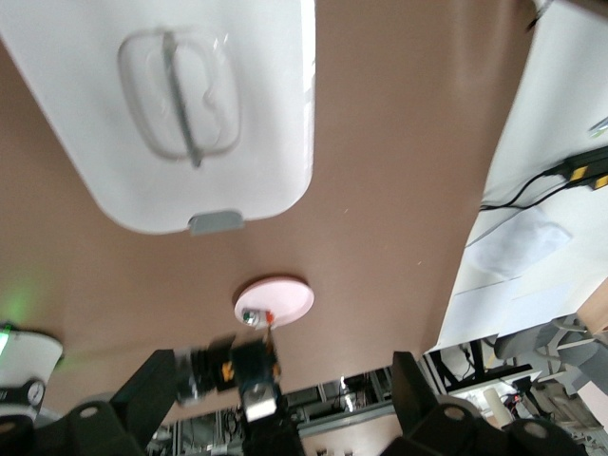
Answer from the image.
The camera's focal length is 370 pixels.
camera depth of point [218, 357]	10 inches
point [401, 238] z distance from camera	32 inches
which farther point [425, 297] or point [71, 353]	point [425, 297]
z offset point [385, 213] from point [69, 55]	18 inches
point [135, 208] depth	16 inches
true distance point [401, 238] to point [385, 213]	4 inches
